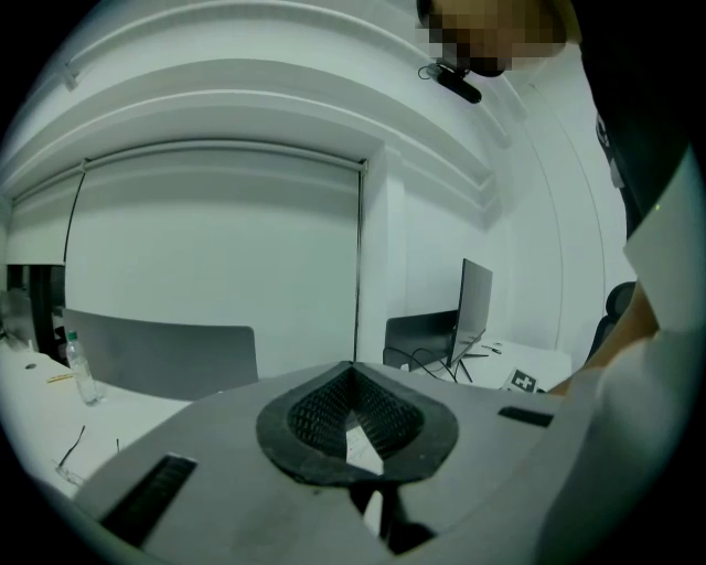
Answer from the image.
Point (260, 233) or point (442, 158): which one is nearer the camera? point (260, 233)
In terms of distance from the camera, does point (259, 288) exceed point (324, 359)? No.
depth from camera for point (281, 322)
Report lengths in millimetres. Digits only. 680
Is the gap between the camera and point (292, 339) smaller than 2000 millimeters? Yes.
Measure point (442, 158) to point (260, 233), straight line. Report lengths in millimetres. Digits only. 1179
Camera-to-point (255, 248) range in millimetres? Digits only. 631
